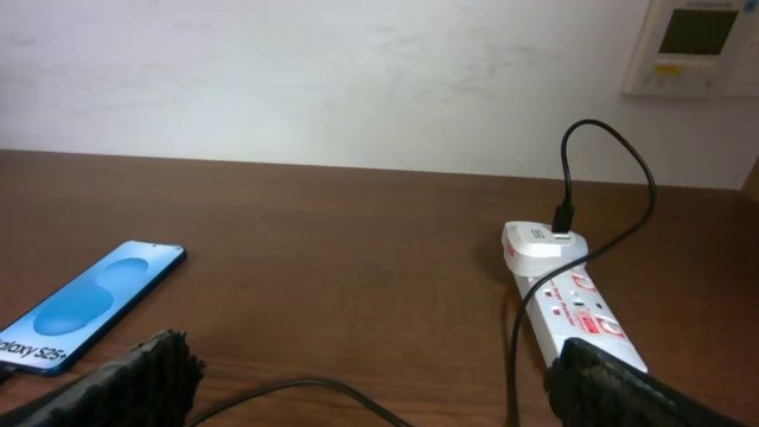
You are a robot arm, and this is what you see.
(1) Still short of the white power strip at (x=582, y=314) after the jaws advance 10 cm straight ahead?
A. Yes
B. No
Solution: A.
(2) How far are you from the white adapter at (x=544, y=242)? Measure from the fingertips.
A. 49.2 cm
B. 17.5 cm
C. 29.3 cm
D. 10.4 cm
Solution: C.
(3) For alignment with the white power strip at (x=582, y=314), is a rightward move of the end effector required?
A. No
B. Yes
Solution: B.
